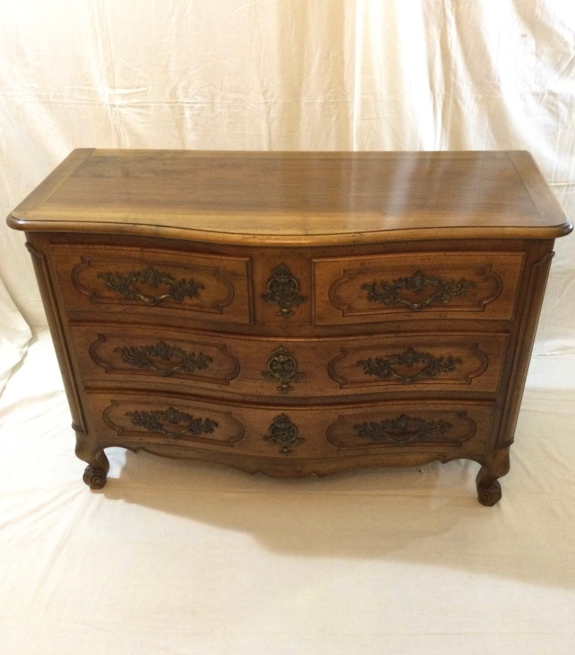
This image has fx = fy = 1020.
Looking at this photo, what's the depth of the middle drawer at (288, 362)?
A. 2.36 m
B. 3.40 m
A. 2.36 m

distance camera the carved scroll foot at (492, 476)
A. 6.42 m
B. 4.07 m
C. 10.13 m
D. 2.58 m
D. 2.58 m

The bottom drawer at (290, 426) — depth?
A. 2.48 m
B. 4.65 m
A. 2.48 m

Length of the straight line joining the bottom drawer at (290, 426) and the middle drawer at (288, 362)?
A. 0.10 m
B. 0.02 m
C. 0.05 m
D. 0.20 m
D. 0.20 m

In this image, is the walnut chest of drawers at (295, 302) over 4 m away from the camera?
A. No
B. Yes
A. No

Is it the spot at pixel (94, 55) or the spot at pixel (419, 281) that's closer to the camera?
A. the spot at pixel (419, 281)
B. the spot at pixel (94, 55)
A. the spot at pixel (419, 281)

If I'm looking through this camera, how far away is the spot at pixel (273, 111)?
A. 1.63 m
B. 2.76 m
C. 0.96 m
B. 2.76 m

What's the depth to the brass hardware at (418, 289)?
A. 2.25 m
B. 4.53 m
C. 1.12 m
A. 2.25 m

